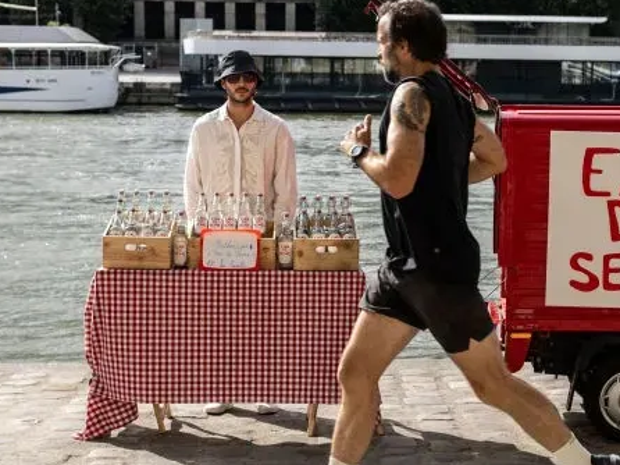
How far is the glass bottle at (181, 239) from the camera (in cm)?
673.0
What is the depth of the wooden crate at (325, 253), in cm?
670.7
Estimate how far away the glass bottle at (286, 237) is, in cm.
674.2
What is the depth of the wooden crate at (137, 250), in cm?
668.4
